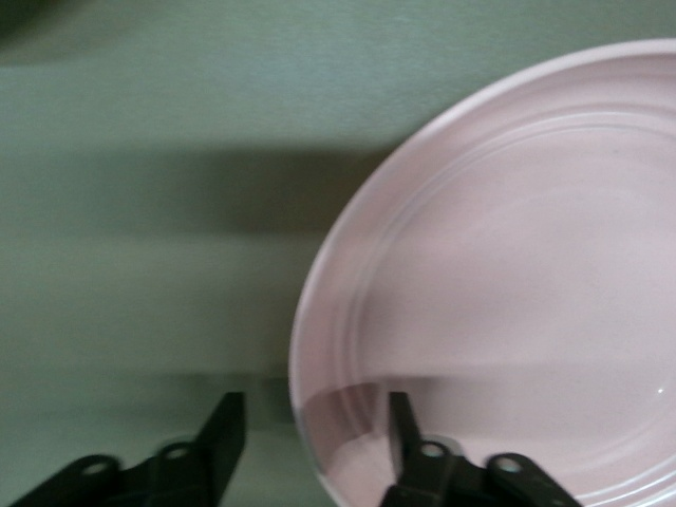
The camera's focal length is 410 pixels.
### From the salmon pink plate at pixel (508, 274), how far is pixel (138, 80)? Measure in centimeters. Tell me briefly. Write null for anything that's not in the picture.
Roughly 13.3 centimeters in a straight line.

